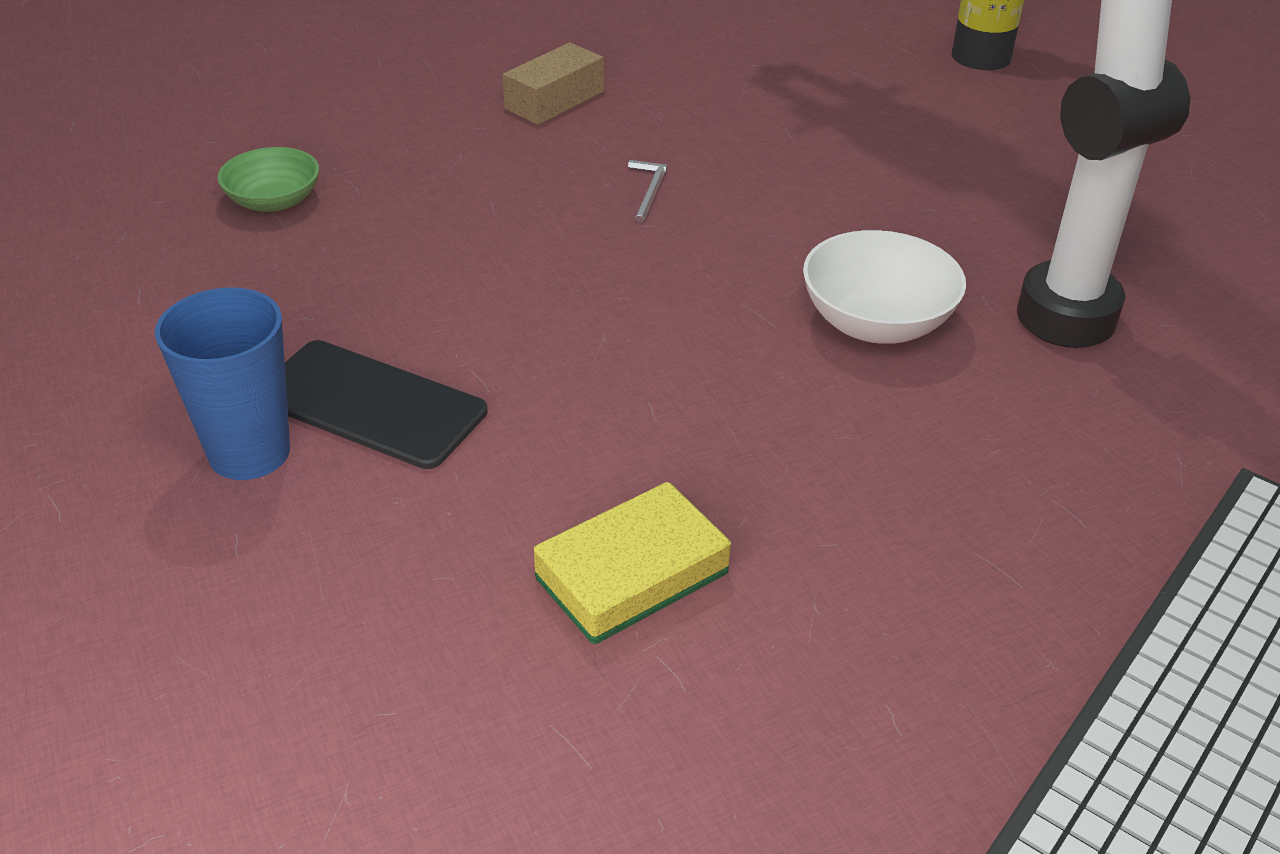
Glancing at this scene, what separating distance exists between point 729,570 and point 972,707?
167 mm

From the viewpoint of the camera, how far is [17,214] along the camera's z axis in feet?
3.69

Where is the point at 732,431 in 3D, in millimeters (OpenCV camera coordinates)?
(64, 3, 935)

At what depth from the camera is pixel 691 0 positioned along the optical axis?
1.46 metres

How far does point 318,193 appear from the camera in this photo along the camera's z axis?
3.796ft

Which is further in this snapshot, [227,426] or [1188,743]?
[227,426]

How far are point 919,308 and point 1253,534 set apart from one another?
299 millimetres

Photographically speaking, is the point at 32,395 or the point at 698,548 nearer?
the point at 698,548

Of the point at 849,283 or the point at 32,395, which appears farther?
the point at 849,283

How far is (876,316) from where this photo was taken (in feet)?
3.38

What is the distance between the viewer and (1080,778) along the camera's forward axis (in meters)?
0.71

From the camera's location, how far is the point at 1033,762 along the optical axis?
0.73 metres

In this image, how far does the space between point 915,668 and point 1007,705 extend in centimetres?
5.5

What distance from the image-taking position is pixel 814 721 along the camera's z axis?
0.75m

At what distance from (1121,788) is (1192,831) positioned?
0.127 feet

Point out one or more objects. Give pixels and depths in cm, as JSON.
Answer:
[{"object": "cup", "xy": [234, 386], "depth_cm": 83.0}, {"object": "phone", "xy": [379, 404], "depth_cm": 93.8}]

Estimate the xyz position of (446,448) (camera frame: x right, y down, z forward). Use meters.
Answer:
(-0.130, 0.014, 0.906)

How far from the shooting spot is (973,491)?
894mm
